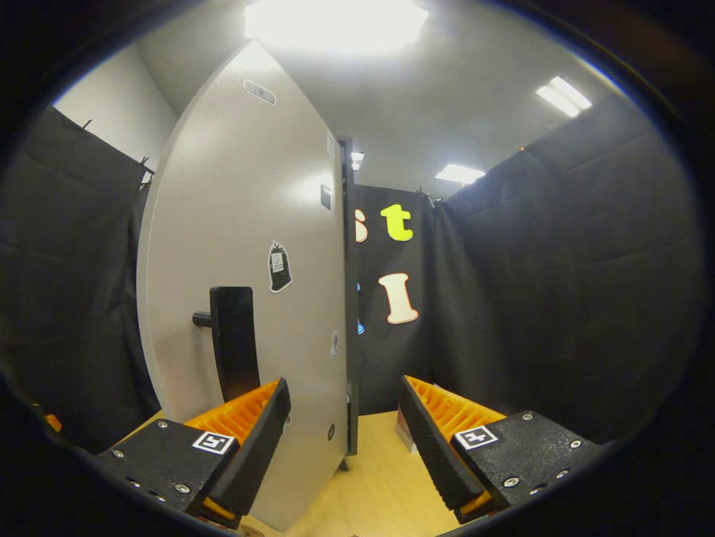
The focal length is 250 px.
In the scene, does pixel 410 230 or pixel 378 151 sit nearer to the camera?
pixel 410 230

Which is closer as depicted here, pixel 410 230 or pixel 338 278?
pixel 338 278

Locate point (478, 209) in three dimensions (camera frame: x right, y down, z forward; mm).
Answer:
(600, -327, 1040)

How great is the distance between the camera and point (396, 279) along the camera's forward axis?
122.2 cm

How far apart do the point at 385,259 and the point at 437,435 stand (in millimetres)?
1203

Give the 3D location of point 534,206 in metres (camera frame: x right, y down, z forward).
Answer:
(0.683, -0.269, 0.703)

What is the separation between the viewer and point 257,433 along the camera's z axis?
69 mm

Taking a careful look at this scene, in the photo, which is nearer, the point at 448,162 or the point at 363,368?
the point at 363,368

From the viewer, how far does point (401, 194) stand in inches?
58.11

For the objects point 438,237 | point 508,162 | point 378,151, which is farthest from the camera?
point 378,151

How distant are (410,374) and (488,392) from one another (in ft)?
1.31

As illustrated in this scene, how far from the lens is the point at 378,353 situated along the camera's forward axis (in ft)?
3.46

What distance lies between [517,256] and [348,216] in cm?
74.5

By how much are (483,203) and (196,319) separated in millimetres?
1205

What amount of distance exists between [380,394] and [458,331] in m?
0.50

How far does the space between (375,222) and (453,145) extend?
6.593 ft

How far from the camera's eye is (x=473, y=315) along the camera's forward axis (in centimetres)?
99.1

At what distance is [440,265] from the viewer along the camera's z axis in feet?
4.05

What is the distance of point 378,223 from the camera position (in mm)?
1339

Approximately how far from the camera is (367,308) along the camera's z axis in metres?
1.14

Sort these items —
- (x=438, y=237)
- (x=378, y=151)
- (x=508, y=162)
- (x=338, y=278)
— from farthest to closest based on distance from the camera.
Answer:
1. (x=378, y=151)
2. (x=438, y=237)
3. (x=508, y=162)
4. (x=338, y=278)

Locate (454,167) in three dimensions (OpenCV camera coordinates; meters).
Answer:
(1.350, -1.561, 2.814)

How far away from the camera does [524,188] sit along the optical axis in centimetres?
74.3
